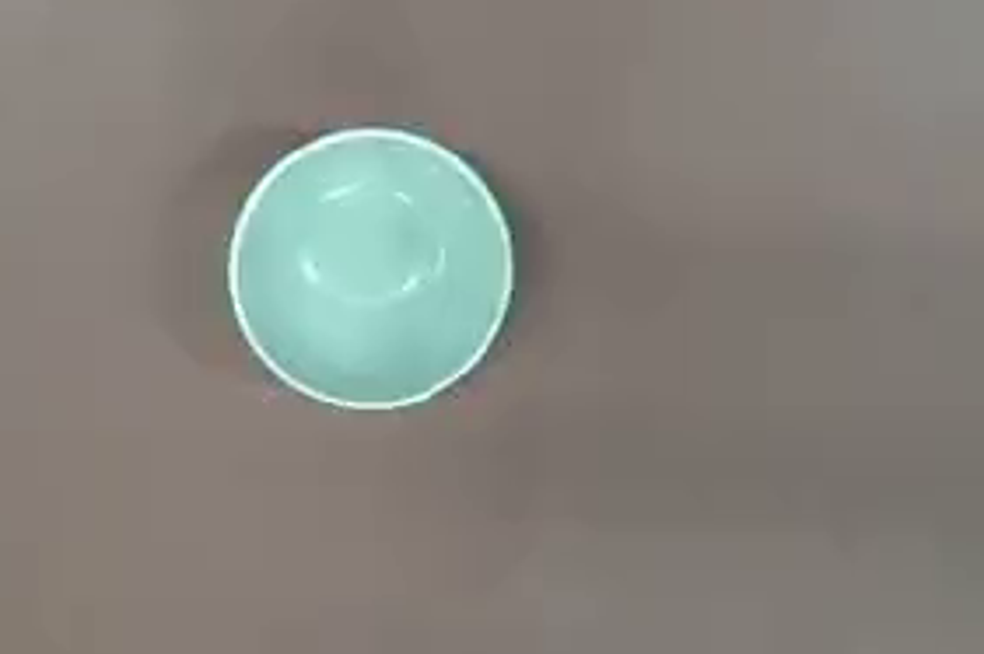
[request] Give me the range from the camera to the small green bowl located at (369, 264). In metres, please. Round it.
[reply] 0.62 metres
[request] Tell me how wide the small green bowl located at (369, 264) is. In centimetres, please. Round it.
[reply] 12 centimetres
